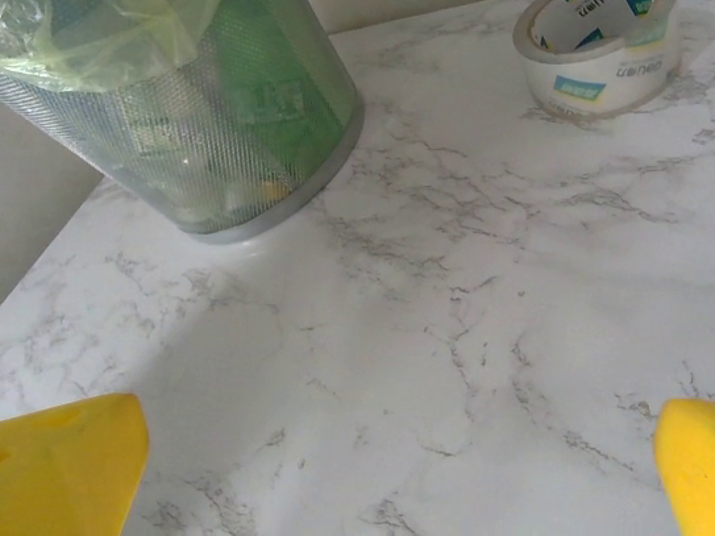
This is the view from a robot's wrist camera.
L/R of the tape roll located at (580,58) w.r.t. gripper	right
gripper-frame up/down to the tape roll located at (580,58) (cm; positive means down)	-3.3
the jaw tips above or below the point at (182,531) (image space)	above
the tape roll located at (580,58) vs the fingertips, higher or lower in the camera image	higher
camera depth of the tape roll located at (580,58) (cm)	31.4
